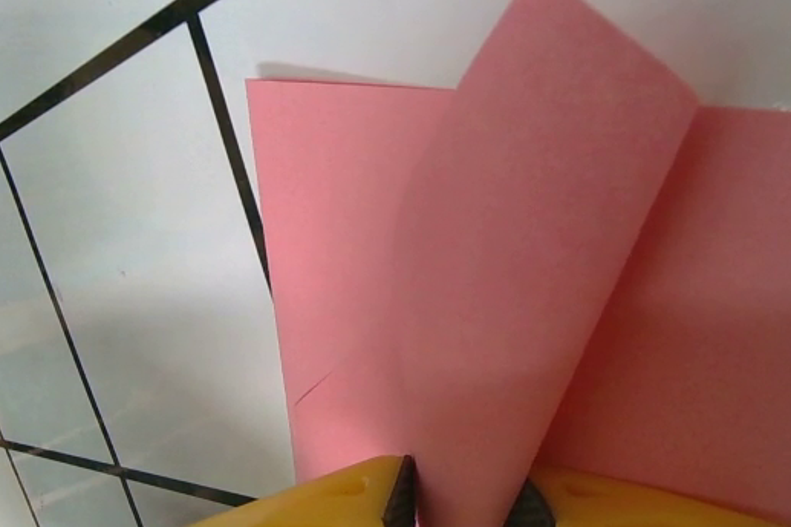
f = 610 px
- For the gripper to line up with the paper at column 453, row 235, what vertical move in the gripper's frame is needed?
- 4.1 centimetres up
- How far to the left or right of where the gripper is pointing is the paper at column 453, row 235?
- 0.3 centimetres left
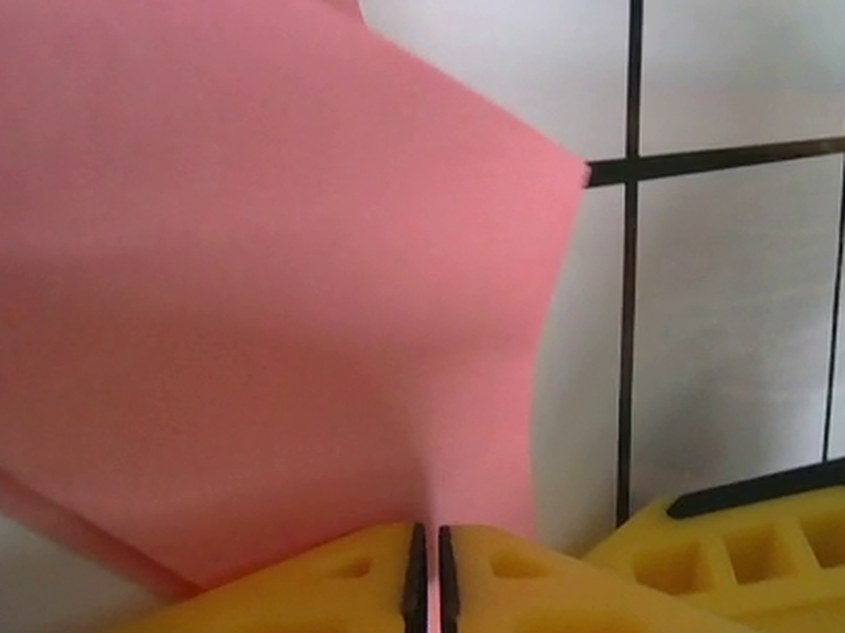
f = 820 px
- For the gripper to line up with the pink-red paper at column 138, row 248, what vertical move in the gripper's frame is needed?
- 4.6 centimetres up
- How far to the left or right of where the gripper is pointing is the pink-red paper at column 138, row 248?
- 2.3 centimetres left
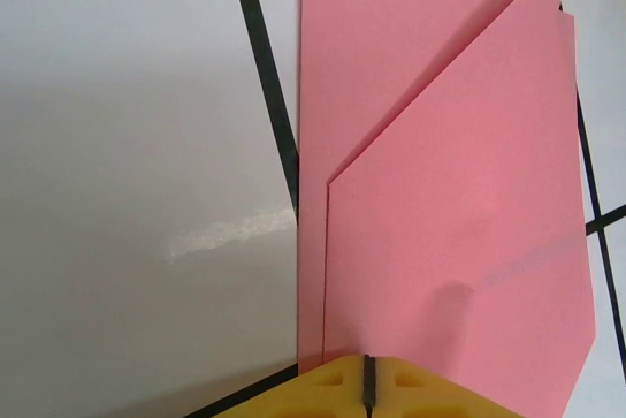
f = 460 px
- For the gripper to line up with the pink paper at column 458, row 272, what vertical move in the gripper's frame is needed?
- 0.9 centimetres up
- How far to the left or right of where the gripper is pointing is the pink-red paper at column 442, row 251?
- 1.8 centimetres right
